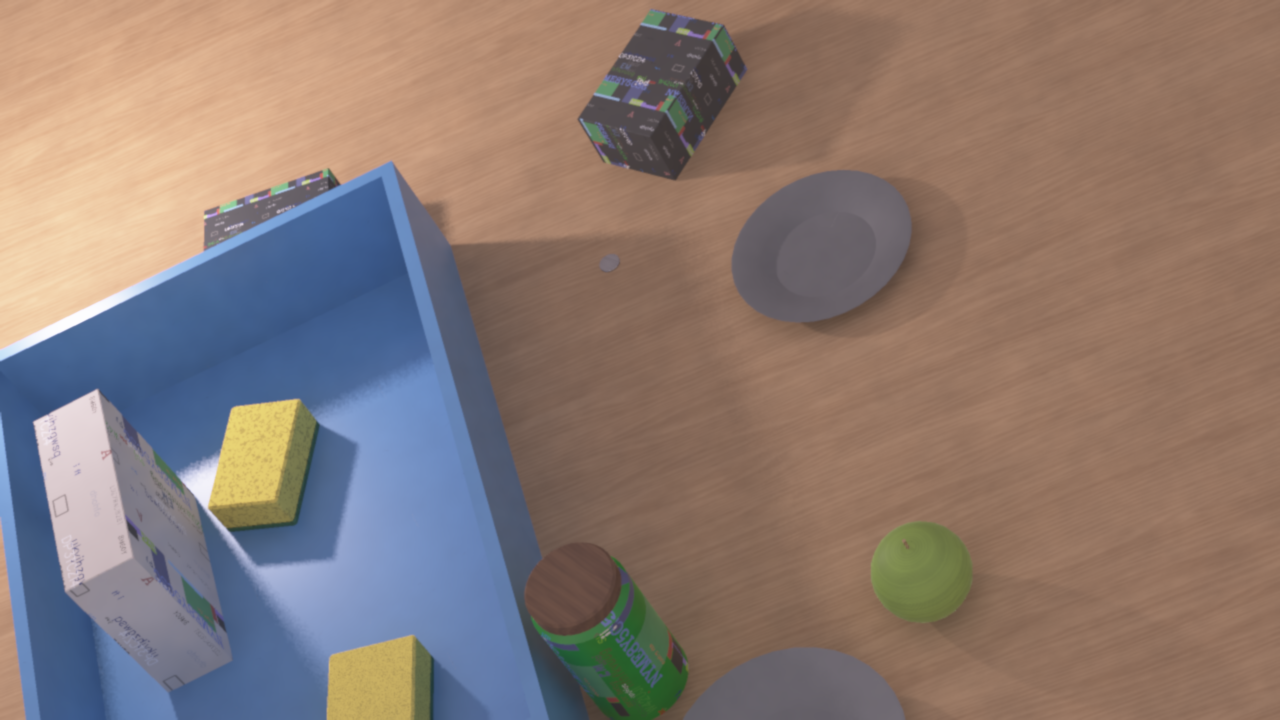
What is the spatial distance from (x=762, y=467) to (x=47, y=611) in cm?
59.4

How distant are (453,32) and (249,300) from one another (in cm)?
35.7

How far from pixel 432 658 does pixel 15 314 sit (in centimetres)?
66.1

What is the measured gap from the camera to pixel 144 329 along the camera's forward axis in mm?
2438

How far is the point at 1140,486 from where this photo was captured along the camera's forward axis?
2063mm

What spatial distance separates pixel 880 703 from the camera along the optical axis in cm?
201.9

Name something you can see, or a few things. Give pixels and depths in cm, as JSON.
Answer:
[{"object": "box", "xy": [131, 542], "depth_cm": 217.9}]

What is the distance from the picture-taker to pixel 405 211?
2343 millimetres

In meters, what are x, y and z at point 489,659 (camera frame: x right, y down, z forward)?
(-0.117, 0.233, 2.190)

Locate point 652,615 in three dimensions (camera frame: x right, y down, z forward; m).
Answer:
(0.009, 0.187, 2.058)

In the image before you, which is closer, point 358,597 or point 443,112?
point 358,597

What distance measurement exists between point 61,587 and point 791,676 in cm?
65.3

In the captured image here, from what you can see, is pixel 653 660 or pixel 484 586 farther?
pixel 484 586

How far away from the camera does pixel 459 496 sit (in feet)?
7.539

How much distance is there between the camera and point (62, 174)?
8.945 feet

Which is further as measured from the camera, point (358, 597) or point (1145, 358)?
point (358, 597)

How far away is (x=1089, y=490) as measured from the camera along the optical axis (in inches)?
81.81

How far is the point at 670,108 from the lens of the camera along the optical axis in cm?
238.4
